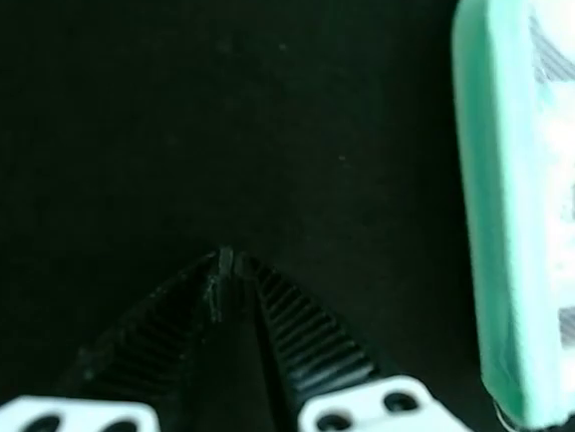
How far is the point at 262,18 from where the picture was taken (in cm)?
14.5

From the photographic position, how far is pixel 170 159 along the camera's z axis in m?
0.148

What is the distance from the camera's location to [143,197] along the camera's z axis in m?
0.149

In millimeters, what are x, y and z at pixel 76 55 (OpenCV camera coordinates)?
(-68, -52, 145)

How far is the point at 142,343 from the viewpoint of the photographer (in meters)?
0.093

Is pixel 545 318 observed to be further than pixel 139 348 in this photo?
Yes

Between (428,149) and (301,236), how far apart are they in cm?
5.3

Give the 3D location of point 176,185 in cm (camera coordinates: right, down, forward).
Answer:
(-3.7, -1.0, 14.9)

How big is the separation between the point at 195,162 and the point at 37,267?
0.064m

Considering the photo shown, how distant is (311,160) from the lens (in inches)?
5.94

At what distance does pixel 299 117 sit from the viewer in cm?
14.9

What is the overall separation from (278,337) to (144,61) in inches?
3.94

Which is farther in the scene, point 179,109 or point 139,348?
point 179,109

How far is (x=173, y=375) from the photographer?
0.289 ft

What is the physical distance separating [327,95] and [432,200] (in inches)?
2.03

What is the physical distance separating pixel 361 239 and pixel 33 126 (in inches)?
4.53

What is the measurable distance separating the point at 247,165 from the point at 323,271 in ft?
0.148

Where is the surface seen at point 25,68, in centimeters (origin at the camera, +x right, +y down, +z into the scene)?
(-8.5, -4.8, 14.6)

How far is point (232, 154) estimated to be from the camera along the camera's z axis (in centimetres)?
14.9

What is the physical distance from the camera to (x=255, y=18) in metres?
0.145

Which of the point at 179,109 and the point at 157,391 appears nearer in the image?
the point at 157,391
